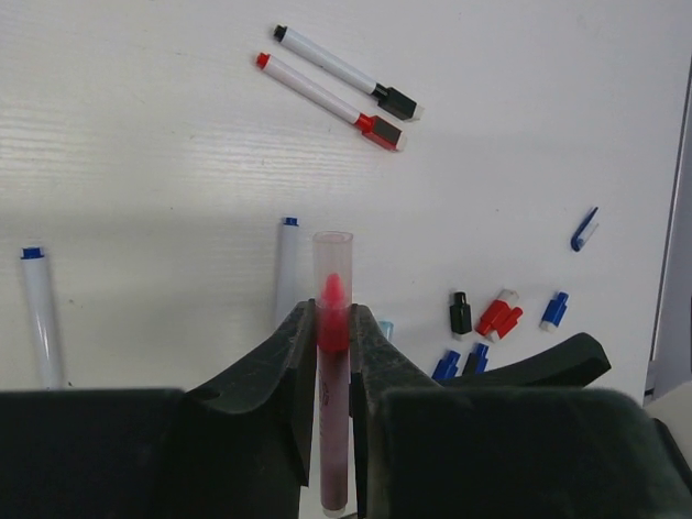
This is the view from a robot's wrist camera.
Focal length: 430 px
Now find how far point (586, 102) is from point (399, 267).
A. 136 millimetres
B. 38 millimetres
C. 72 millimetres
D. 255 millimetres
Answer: D. 255 millimetres
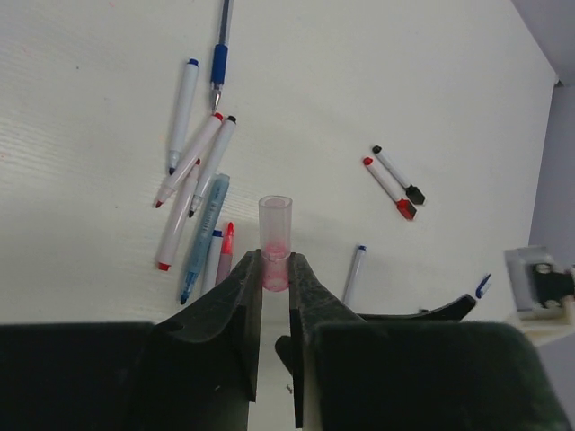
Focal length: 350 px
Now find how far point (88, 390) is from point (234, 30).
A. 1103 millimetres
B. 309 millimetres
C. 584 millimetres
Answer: B. 309 millimetres
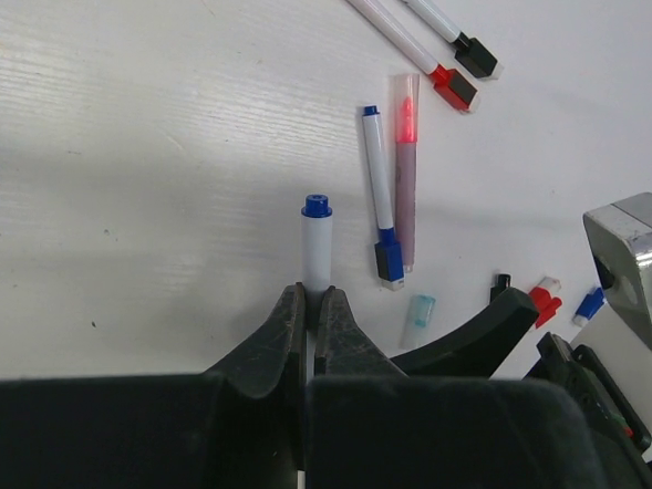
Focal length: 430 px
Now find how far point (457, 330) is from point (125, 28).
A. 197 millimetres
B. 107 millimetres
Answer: A. 197 millimetres
